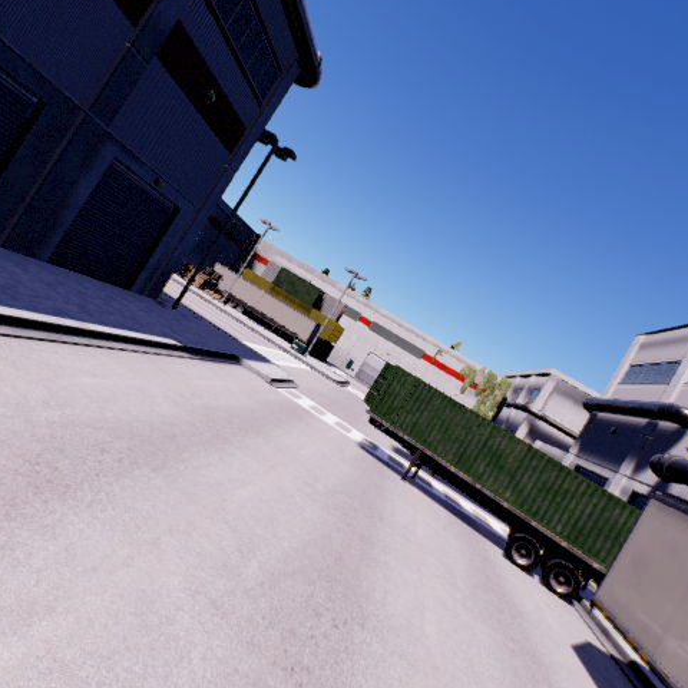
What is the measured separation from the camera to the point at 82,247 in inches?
671

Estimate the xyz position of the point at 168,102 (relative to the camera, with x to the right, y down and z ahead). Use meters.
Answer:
(-6.53, -8.96, 16.36)

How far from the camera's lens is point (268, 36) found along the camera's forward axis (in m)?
19.2

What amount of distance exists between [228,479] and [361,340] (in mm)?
61410

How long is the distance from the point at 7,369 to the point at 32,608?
487cm

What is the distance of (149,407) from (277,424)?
5.46 metres

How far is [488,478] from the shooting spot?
16.6m

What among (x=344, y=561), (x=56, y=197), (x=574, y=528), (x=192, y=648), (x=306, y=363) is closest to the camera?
(x=192, y=648)

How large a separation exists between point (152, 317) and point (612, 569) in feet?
52.9

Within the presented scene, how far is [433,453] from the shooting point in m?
17.3

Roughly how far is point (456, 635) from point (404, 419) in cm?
1021

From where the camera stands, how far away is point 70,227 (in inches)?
632

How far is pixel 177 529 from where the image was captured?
598 cm

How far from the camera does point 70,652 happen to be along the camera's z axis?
3623 mm

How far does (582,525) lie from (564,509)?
662mm

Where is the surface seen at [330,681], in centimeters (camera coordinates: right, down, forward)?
(-16, 361, 510)

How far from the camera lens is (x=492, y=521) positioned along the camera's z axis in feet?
69.1

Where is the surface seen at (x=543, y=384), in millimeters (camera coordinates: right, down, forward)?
(29168, 5813, 68599)

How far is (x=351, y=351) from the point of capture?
69.6 meters

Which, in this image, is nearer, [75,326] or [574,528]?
[75,326]

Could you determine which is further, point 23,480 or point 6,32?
point 6,32

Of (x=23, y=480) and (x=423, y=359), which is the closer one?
(x=23, y=480)

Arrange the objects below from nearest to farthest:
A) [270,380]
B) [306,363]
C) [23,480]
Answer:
[23,480] → [270,380] → [306,363]
